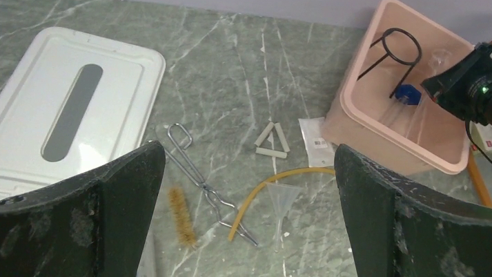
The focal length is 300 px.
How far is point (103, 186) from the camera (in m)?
0.09
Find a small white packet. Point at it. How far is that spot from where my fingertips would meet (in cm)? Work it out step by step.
Where the fingertips would meet: at (248, 148), depth ≈ 14.9 cm
Small white packet: at (319, 147), depth ≈ 55.1 cm
Forward = object depth − fingertip depth = 55.1 − 14.9 = 40.2 cm
Right of the fingertips ≈ 11.4 cm
Down from the fingertips ≈ 4.6 cm
Total distance = √(forward² + right² + down²) = √(40.2² + 11.4² + 4.6²) = 42.0 cm
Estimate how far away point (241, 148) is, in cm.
51.7
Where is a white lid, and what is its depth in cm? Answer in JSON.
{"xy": [65, 121], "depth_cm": 44.9}
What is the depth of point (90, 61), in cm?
50.0
